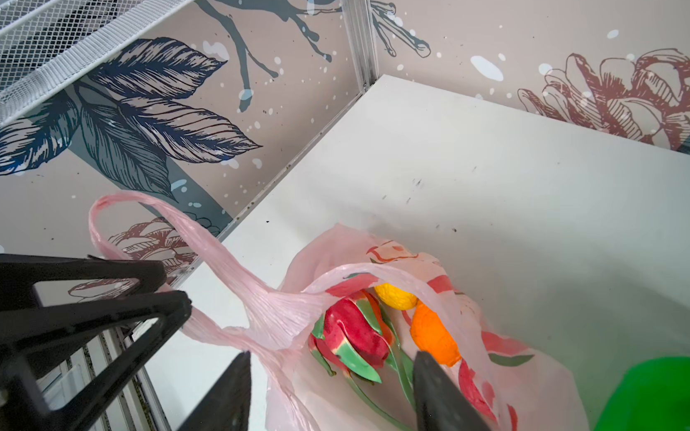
1. Estimate the true distance between the orange citrus at (431, 335) and pixel (294, 6). Roughly is fine.
About 54 cm.
2. Range to the dragon fruit at (353, 332)? Roughly is fine.
About 31 cm.
3. Pixel (294, 6) — depth? Roughly is fine.
About 49 cm.
